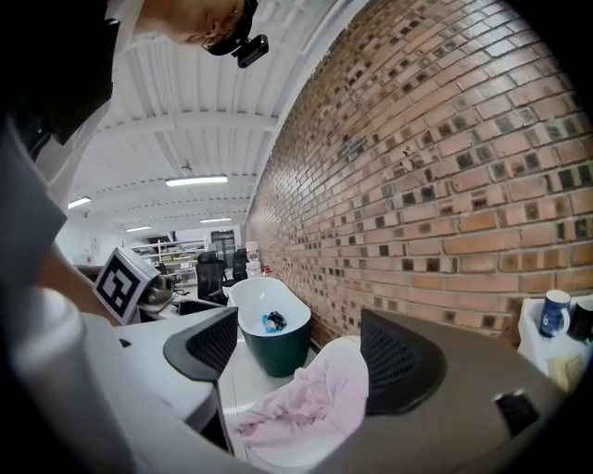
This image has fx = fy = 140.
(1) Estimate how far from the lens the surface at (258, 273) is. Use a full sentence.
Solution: Measured from the camera, the surface at (258, 273) is 2.90 meters away.
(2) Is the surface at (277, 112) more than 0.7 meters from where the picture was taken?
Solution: Yes.
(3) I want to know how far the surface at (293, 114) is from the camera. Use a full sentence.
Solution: The camera is separated from the surface at (293, 114) by 1.11 meters.
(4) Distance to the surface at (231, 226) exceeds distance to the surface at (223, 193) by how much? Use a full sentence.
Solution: The surface at (231, 226) is farther from the camera than the surface at (223, 193) by 1.89 meters.
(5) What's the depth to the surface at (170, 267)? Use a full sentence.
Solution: The range from the camera to the surface at (170, 267) is 4.26 meters.
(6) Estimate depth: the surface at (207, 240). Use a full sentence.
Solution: In this image, the depth of the surface at (207, 240) is roughly 5.25 meters.
